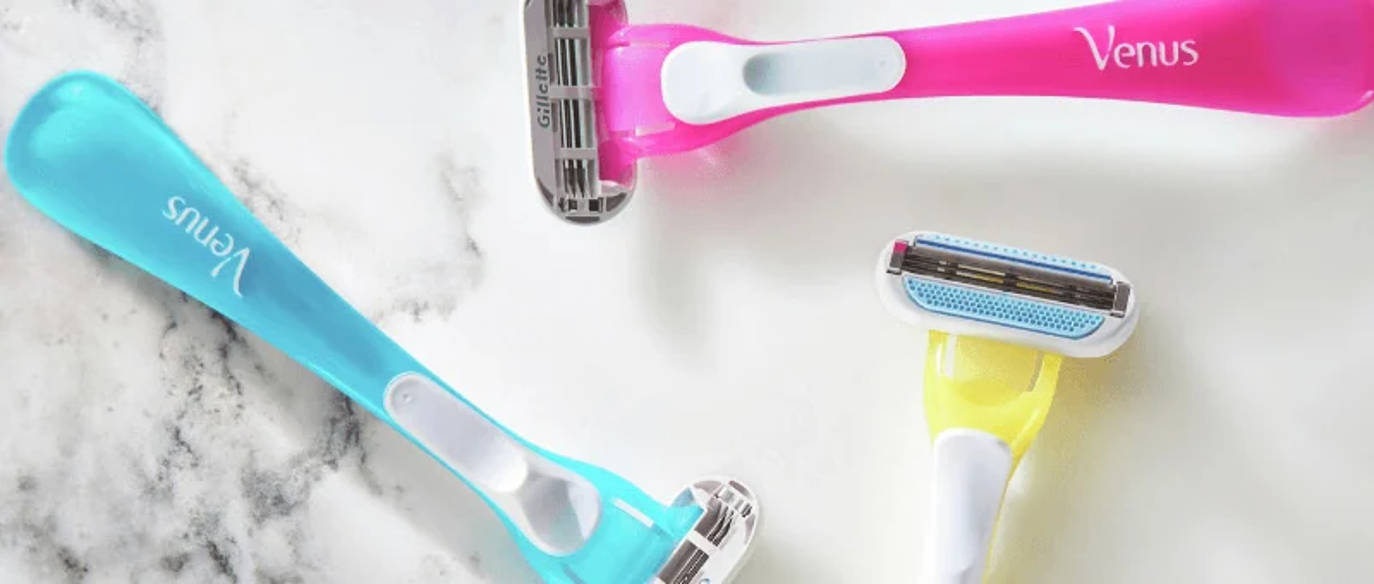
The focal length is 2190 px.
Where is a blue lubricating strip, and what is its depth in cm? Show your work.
Position in the image: (1002, 310)
Edges: (907, 291), (1100, 327)
Size in pixels = √((1100 - 907)² + (327 - 291)²) = 196 px
Actual size ≈ 3.2 cm
Distance = focal length · actual size / size in pixels = 2190 · 3.2 / 196 = 35.8 cm
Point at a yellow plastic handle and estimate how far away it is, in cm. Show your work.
Position in the image: (990, 389)
Edges: (926, 373), (1051, 402)
Size in pixels = √((1051 - 926)² + (402 - 373)²) = 128 px
Actual size ≈ 2.1 cm
Distance = focal length · actual size / size in pixels = 2190 · 2.1 / 128 = 35.9 cm
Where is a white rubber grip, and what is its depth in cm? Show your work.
Position in the image: (775, 74)
Edges: (663, 86), (905, 60)
Size in pixels = √((905 - 663)² + (86 - 60)²) = 243 px
Actual size ≈ 4.0 cm
Distance = focal length · actual size / size in pixels = 2190 · 4.0 / 243 = 36.0 cm
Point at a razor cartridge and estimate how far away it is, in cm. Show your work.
Position in the image: (1005, 292)
Edges: (881, 272), (1132, 320)
Size in pixels = √((1132 - 881)² + (320 - 272)²) = 256 px
Actual size ≈ 4.2 cm
Distance = focal length · actual size / size in pixels = 2190 · 4.2 / 256 = 35.9 cm
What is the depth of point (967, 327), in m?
0.360
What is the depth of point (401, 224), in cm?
39.1
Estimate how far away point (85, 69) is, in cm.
38.9
